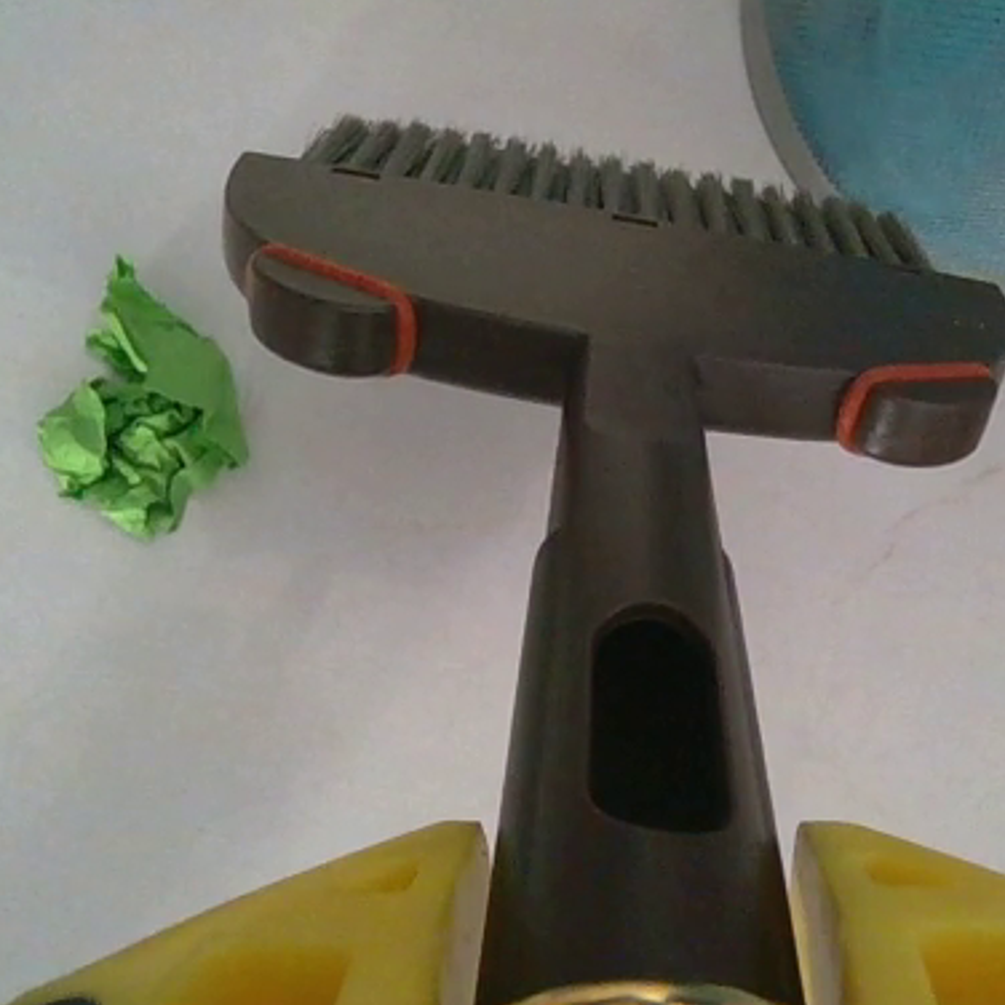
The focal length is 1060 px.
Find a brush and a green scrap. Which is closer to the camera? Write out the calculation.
Brush: pixel (621, 303), depth ≈ 16.8 cm
Green scrap: pixel (148, 407), depth ≈ 28.7 cm
Comparison: 16.8 < 28.7
Answer: brush
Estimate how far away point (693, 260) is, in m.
0.185
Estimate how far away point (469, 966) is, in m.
0.074
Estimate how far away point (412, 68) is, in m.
0.353
